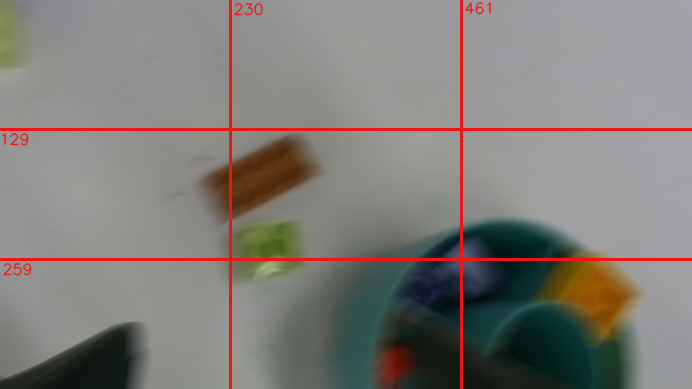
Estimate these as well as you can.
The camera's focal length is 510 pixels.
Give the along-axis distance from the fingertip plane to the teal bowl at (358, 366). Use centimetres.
about 4.6 centimetres
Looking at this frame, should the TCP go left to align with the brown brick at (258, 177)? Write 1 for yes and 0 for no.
1
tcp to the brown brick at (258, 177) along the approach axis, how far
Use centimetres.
about 16.5 centimetres
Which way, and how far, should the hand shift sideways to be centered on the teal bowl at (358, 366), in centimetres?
right 3.9 centimetres
